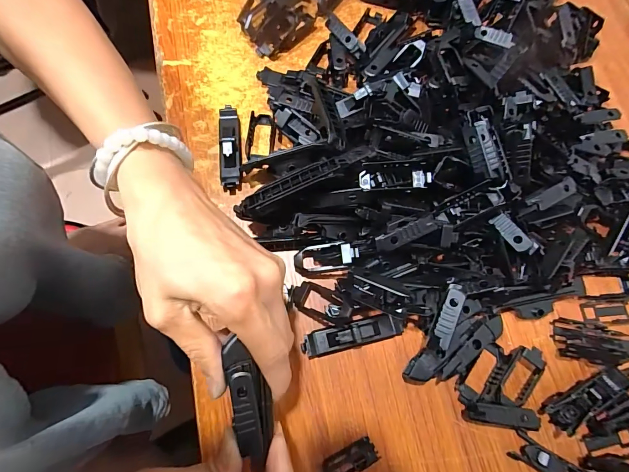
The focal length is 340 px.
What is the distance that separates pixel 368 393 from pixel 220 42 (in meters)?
0.349

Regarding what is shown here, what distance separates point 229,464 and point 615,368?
28.2cm

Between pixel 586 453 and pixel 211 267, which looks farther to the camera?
pixel 586 453

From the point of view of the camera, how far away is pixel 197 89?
1.069 feet

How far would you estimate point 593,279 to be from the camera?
0.946 feet

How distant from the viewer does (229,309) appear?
15.7cm

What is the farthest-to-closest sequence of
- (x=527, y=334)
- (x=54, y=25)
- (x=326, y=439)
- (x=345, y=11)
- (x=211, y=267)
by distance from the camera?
(x=345, y=11) → (x=527, y=334) → (x=326, y=439) → (x=54, y=25) → (x=211, y=267)

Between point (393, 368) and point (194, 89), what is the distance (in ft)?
0.996

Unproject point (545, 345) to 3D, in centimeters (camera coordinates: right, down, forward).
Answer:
(18.4, 8.7, 27.3)

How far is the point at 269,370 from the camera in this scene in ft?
0.560

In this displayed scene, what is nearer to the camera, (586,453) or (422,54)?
(586,453)

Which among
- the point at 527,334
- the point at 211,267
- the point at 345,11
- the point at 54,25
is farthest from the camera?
the point at 345,11

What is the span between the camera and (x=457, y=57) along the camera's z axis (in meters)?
0.307

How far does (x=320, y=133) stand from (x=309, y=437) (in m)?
0.234

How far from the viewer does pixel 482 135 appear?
25.6 cm

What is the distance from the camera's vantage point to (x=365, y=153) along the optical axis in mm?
262

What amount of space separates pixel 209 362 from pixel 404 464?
0.551 feet

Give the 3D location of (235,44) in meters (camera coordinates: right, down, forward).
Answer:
(-0.079, -0.190, 0.341)

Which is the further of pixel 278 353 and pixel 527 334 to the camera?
pixel 527 334

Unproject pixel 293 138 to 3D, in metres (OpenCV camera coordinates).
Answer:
(-0.018, -0.084, 0.297)

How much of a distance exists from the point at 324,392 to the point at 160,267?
15.9cm

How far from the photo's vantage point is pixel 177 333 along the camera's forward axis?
0.567 ft

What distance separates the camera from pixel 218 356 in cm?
17.9
